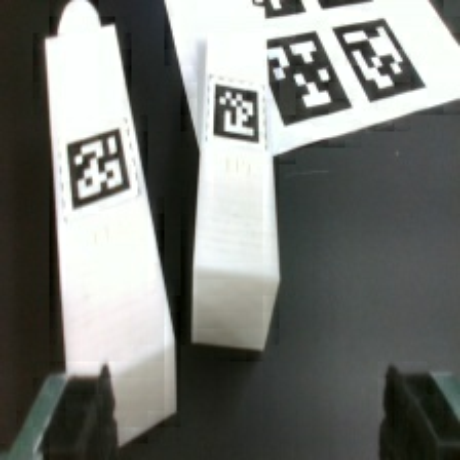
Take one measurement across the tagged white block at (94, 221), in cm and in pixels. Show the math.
Real size ≈ 3.0 cm
Endpoints: (59, 225), (149, 217)
Apparent size = sqrt((149 - 59)^2 + (225 - 217)^2) = 90 px
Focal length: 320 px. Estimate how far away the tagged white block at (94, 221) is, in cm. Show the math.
Depth = focal length * real size / apparent size = 320 * 3.0 / 90 = 10.7 cm
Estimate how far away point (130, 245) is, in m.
0.11
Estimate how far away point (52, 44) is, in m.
0.15
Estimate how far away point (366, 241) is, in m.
0.16
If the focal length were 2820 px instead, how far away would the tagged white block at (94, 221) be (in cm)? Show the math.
Depth = focal length * real size / apparent size = 2820 * 3.0 / 90 = 94.0 cm
